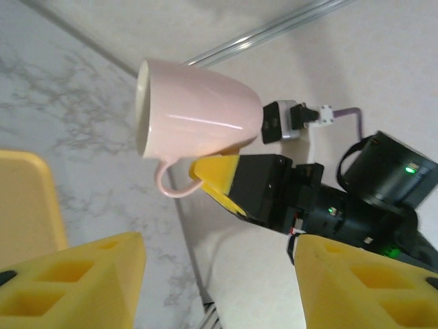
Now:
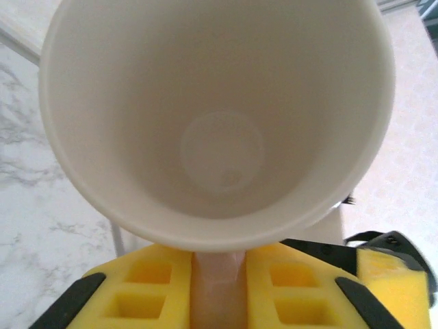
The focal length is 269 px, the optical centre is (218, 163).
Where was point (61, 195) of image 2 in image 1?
[135, 163]
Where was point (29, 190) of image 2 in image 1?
[113, 157]
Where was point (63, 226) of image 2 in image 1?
[138, 187]
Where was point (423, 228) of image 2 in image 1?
out of view
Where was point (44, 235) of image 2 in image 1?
[126, 192]
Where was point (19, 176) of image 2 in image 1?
[106, 146]
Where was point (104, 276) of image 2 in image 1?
on the gripper
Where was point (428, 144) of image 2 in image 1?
out of view
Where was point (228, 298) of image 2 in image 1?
on the gripper
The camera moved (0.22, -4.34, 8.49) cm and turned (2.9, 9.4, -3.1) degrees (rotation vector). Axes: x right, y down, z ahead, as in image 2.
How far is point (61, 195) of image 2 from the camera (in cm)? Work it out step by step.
Match in image 1: (135, 163)
Lens distortion: small
Without the rotation = (135, 163) rotated by (-2.9, -9.4, 3.1) degrees = (83, 171)
Disparity in y = 171 − 195 = -24 px
Pixels from centre = 171 − 163 = 8 px
Depth = (focal length × move down − pixels from centre × move ahead) / disparity = (269 × (-4.34) − 8 × 8.49) / (-24) = (-1167.46 − 67.92) / (-24) = -1235.38 / (-24) = 51.5 cm
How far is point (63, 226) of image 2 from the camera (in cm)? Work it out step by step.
Match in image 1: (138, 187)
Lens distortion: small
Without the rotation = (138, 187) rotated by (-2.9, -9.4, 3.1) degrees = (85, 197)
Disparity in y = 197 − 226 = -29 px
Pixels from centre = 197 − 163 = 34 px
Depth = (focal length × move down − pixels from centre × move ahead) / disparity = (269 × (-4.34) − 34 × 8.49) / (-29) = (-1167.46 − 288.66) / (-29) = -1456.12 / (-29) = 50.2 cm
